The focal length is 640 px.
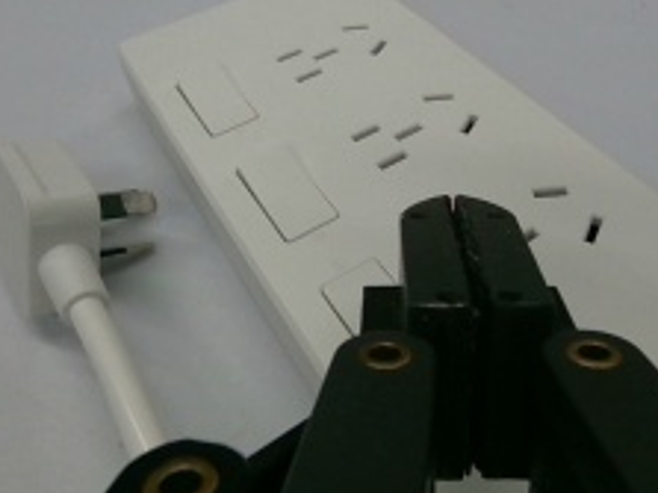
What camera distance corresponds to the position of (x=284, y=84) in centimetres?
18.2

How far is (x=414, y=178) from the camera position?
152 millimetres

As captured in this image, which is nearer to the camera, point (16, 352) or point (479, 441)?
point (479, 441)

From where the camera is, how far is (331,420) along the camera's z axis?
62 mm

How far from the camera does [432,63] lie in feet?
0.59

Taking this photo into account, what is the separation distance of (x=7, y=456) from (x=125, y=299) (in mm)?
43

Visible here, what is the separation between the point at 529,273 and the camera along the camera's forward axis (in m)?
0.08

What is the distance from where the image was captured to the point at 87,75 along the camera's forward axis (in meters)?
0.24

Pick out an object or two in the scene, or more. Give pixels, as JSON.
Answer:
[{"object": "thick white cable", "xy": [110, 373]}]

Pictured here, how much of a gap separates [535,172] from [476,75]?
41 millimetres

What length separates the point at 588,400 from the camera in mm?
61

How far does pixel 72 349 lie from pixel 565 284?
0.386 feet

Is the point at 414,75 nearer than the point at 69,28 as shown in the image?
Yes

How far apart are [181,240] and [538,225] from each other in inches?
3.85

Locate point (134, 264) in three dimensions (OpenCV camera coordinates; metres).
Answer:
(-0.052, 0.004, 0.180)

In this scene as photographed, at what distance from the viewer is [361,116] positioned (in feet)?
0.56

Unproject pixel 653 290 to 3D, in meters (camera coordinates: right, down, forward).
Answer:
(0.065, 0.009, 0.124)

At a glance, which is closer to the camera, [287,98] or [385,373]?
[385,373]
